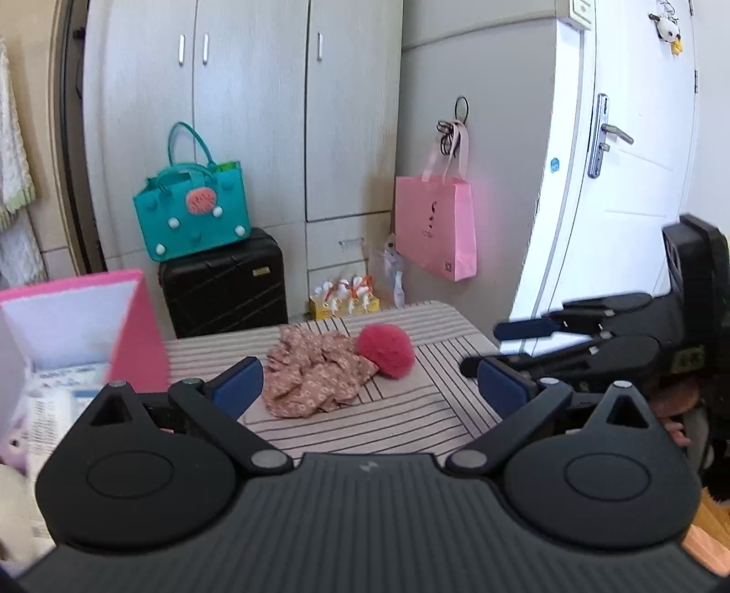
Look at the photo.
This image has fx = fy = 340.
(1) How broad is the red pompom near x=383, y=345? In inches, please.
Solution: 2.4 in
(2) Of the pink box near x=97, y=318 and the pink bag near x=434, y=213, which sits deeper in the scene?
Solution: the pink bag
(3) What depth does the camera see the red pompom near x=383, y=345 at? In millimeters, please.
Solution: 314 mm
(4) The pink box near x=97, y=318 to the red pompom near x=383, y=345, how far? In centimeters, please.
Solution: 28.7 cm
